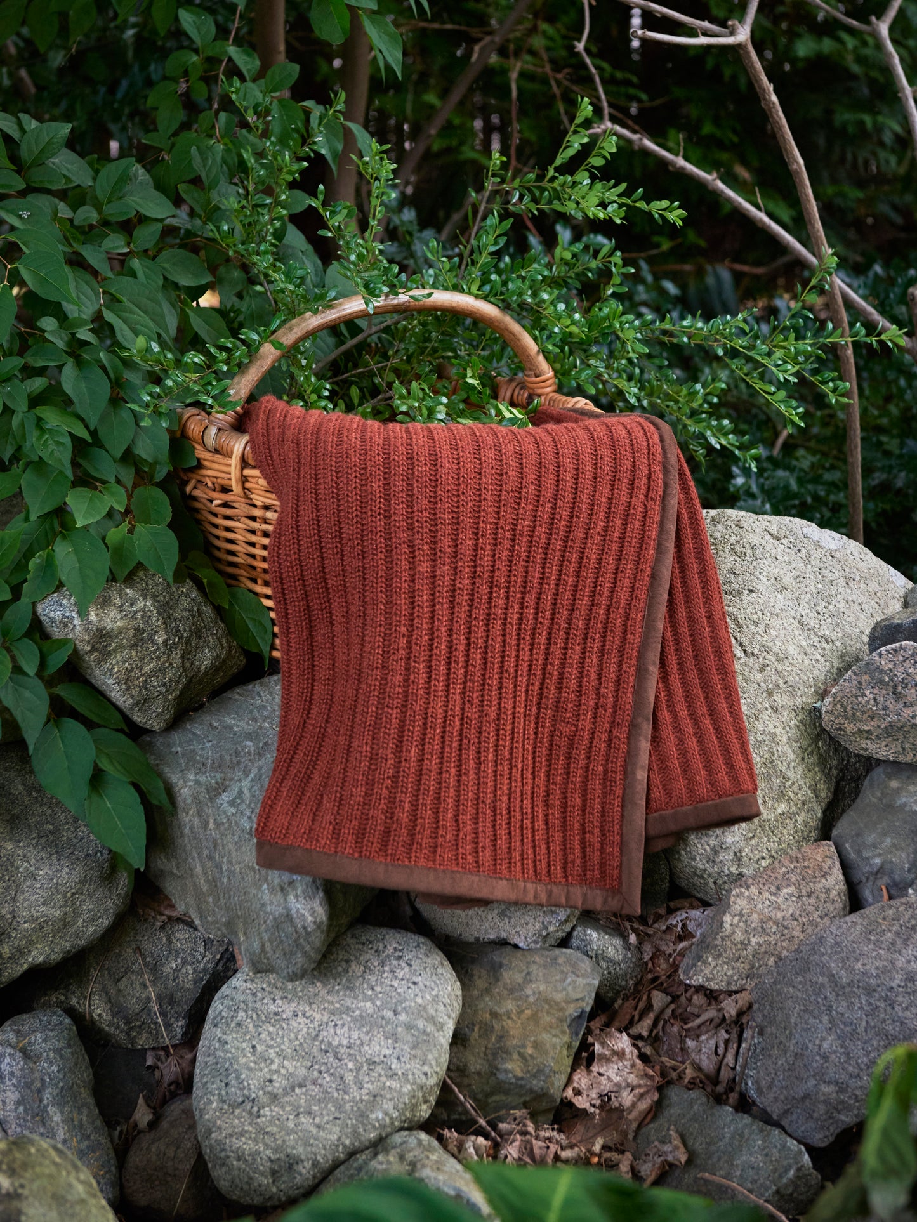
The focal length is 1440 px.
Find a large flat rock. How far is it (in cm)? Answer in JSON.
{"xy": [225, 839], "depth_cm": 160.1}
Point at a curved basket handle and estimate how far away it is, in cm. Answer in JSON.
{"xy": [394, 303], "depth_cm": 167.9}
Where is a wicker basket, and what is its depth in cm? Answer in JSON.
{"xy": [230, 452], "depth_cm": 158.8}
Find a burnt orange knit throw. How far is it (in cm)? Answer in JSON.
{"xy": [495, 655], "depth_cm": 150.6}
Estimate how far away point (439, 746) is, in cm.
148.3
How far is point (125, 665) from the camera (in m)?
1.613
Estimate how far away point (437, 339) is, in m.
1.870
